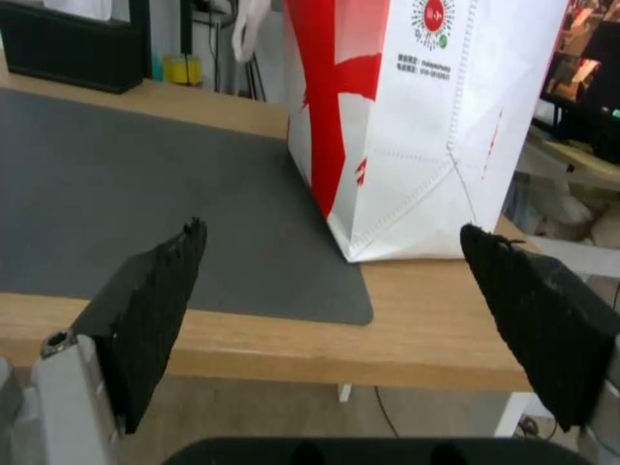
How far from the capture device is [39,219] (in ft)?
1.11

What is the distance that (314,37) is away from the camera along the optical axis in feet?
1.09

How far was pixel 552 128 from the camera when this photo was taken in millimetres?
1387

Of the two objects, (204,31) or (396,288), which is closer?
(396,288)

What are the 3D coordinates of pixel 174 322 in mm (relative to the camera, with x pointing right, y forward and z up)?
(-44, 100, -23)

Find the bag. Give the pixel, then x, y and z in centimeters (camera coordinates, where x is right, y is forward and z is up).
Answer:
[413,142], at (10.9, 33.1, 6.9)

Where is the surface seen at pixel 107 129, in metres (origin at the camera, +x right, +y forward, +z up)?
(-0.338, 0.522, 0.125)

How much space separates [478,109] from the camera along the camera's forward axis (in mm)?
339

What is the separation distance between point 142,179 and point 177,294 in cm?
39.2

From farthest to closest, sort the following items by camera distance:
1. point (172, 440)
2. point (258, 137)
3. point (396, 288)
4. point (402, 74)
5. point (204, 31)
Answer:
point (204, 31) > point (172, 440) > point (258, 137) > point (396, 288) > point (402, 74)

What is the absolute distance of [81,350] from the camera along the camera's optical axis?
6.9 centimetres

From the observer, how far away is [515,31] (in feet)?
1.05

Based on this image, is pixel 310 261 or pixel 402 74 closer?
pixel 402 74

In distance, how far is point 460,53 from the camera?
311 millimetres

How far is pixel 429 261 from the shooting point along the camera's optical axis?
427mm

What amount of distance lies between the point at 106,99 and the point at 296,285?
52.1 centimetres

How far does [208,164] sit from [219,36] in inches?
69.81

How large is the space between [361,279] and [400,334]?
0.07 meters
